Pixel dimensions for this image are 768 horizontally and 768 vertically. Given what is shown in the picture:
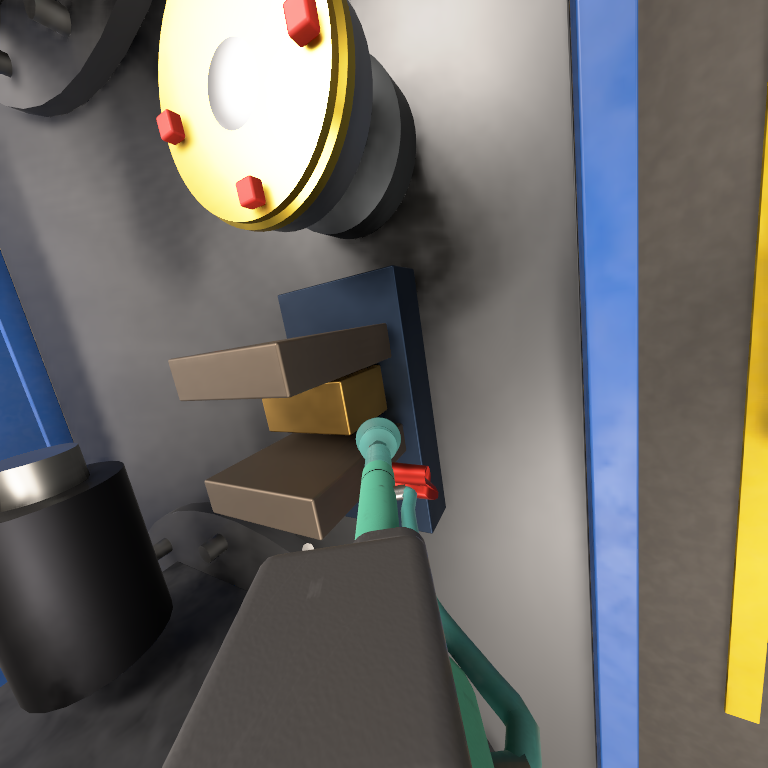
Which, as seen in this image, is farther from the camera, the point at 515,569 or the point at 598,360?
the point at 515,569

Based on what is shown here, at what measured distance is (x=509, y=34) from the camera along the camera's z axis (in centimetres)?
24.3

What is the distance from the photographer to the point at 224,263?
0.45 metres

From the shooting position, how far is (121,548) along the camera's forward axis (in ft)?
1.44

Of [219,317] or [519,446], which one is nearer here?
[519,446]

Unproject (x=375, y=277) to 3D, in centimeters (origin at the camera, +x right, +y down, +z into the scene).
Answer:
(-0.8, -10.0, 29.3)

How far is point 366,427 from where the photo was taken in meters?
0.22

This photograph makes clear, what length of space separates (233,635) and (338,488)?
7.23 inches

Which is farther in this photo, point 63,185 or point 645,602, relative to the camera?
point 645,602

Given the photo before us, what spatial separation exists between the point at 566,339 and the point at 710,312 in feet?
3.03

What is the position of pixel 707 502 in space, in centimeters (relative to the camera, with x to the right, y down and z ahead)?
(98.1, 35.9, 94.5)

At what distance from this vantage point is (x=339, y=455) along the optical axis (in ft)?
0.86

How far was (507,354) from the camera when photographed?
0.992 feet

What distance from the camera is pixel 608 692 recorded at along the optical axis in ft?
0.94

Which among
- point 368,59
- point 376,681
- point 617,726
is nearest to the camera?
point 376,681

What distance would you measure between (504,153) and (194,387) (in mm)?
314

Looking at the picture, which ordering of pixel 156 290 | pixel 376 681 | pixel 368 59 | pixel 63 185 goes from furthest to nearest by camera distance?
pixel 63 185, pixel 156 290, pixel 368 59, pixel 376 681

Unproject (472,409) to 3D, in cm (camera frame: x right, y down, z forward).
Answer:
(9.4, 2.7, 33.3)

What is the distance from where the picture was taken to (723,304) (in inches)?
32.44

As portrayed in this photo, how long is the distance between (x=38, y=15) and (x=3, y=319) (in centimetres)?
76.6

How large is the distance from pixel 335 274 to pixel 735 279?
3.493 feet

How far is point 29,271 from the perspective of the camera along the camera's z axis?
780 millimetres

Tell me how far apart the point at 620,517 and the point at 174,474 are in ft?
2.60
